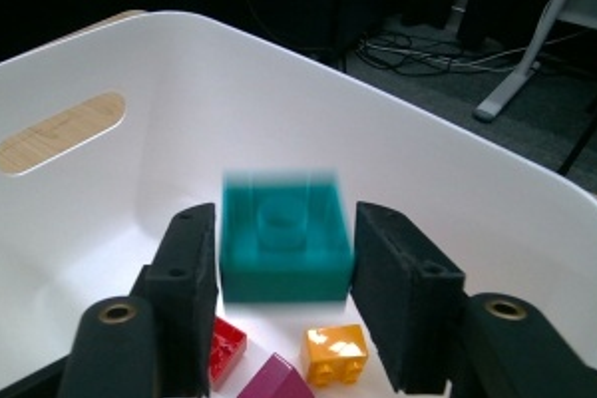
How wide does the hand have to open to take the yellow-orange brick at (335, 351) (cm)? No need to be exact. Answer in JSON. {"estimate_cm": 3}
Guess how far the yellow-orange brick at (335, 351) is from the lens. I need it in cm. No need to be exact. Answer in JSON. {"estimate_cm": 23}
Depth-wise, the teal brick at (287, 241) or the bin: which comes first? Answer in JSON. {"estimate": "teal brick"}
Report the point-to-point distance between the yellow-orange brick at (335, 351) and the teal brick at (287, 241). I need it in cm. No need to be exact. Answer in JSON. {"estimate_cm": 15}
